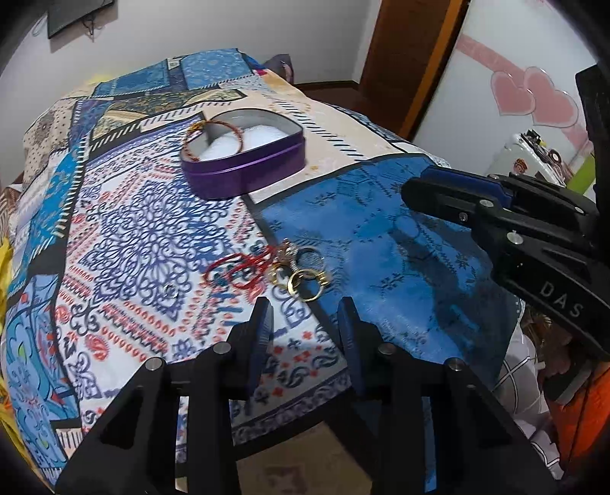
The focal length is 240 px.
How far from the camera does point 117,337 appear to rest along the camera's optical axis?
0.306 ft

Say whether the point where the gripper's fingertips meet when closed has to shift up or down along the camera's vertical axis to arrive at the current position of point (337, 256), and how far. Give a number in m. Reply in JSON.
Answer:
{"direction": "up", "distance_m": 0.028}

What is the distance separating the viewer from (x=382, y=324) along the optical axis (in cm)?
12.0

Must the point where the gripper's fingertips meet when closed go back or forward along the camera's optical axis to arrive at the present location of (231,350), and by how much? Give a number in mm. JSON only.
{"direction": "back", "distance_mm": 56}

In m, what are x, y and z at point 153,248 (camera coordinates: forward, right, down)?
(0.143, -0.109, 0.002)

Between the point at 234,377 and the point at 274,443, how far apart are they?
54 millimetres

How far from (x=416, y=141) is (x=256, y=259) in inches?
49.94

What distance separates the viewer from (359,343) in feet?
0.264

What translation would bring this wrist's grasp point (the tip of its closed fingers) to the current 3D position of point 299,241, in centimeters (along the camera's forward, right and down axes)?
(2.2, -0.4, -3.7)

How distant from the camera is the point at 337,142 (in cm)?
21.1

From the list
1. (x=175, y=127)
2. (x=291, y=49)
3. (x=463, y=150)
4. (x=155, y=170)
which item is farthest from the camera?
(x=291, y=49)

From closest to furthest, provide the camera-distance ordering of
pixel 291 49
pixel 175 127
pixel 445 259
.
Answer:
pixel 445 259
pixel 175 127
pixel 291 49

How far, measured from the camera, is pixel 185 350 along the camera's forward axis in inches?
4.18

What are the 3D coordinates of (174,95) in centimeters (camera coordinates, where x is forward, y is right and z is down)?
(26.2, -20.0, -22.9)

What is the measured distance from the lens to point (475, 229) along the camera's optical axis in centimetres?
8.1

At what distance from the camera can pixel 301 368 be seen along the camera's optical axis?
10.4 cm

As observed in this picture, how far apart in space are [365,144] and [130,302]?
9.43 inches

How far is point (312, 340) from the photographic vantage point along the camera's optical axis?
0.114 m

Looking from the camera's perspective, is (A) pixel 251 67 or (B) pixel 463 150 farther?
(B) pixel 463 150

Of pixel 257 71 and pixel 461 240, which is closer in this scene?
pixel 461 240

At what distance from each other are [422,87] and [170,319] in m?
1.257

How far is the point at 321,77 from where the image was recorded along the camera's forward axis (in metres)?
1.632

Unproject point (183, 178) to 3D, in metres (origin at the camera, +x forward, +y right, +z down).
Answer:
(0.185, -0.110, -0.060)

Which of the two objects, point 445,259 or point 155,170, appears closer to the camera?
point 445,259

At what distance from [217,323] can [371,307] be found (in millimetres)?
86

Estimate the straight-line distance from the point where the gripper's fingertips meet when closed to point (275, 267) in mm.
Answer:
30

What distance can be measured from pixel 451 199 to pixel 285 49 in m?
1.798
